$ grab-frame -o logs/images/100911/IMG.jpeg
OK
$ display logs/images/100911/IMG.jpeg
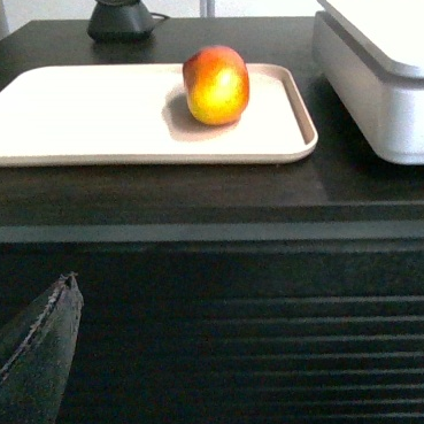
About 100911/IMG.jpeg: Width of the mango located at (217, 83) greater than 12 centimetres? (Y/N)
N

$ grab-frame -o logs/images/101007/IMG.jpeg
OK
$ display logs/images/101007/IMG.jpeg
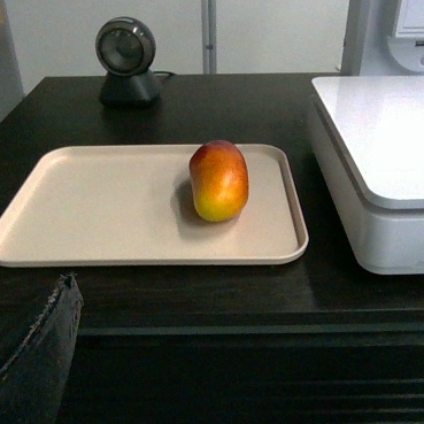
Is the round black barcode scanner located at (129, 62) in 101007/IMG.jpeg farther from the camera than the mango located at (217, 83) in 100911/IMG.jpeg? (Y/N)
Y

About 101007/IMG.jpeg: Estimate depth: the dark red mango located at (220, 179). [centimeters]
44.7 centimetres

